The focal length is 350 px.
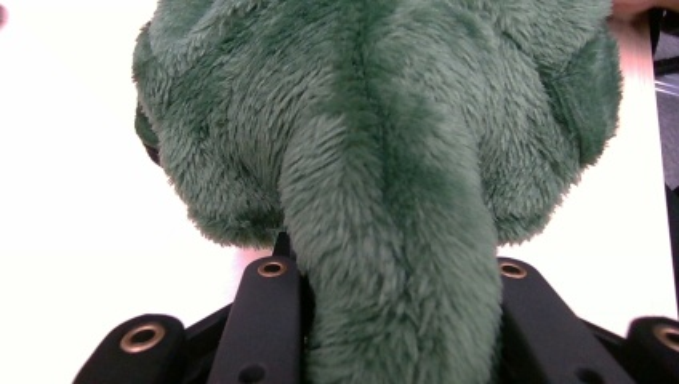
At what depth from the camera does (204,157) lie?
8.5 centimetres

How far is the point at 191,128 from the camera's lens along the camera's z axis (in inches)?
3.29

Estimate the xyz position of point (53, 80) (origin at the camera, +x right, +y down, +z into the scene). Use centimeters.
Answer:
(-20.5, -8.0, 24.7)

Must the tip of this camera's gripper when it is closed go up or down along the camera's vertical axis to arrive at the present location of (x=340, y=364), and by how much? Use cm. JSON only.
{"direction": "down", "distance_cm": 2.3}

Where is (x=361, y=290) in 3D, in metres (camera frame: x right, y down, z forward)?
(0.004, 0.018, 0.063)

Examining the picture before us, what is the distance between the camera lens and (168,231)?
20.3 cm

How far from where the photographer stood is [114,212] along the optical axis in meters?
0.21

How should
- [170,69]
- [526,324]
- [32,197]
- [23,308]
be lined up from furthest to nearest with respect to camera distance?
[32,197], [23,308], [170,69], [526,324]

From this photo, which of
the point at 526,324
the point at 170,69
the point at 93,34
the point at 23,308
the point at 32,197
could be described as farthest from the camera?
the point at 93,34

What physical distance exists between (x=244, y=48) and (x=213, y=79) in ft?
0.03

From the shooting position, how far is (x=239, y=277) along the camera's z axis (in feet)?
0.63

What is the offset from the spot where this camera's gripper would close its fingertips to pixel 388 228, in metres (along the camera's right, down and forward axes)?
(-0.001, -0.001, -0.049)

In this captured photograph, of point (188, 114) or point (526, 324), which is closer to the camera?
point (526, 324)

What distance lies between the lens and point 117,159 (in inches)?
8.75

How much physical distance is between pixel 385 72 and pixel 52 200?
0.23 m

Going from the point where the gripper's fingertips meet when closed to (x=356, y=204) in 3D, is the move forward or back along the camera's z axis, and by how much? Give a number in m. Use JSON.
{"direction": "back", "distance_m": 0.048}

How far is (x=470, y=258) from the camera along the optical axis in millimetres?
63

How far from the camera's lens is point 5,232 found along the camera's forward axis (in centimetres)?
19.9

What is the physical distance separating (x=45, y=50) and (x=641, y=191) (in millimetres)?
434

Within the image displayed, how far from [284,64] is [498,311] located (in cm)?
6.7

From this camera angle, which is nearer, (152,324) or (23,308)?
(152,324)

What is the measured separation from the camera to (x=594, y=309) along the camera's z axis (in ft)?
0.64

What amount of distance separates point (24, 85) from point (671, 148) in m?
1.50

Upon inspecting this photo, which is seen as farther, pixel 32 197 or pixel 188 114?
pixel 32 197

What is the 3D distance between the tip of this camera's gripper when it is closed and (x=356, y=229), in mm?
49

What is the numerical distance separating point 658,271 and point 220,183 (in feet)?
0.83

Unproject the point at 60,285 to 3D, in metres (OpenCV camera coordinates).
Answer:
(-0.153, 0.051, 0.188)
